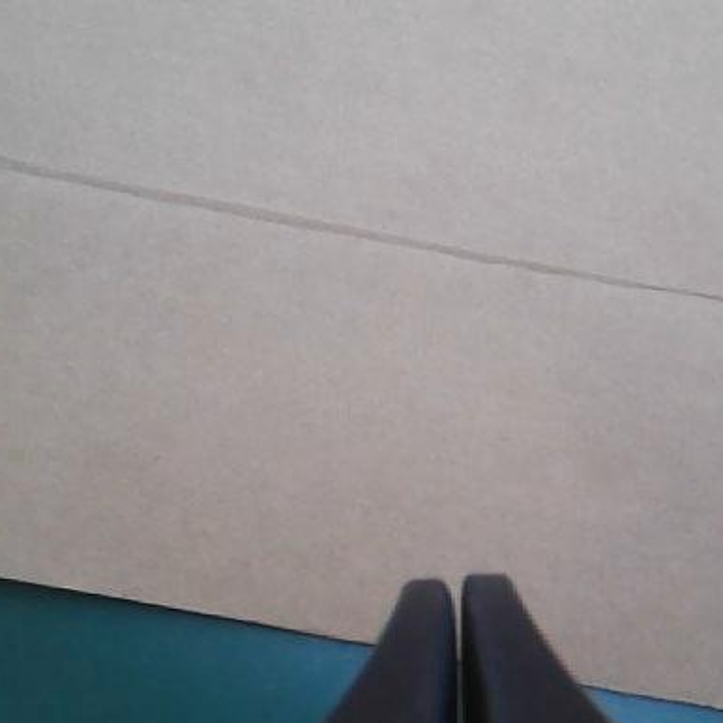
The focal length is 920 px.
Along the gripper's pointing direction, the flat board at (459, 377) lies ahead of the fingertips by 11.6 centimetres.
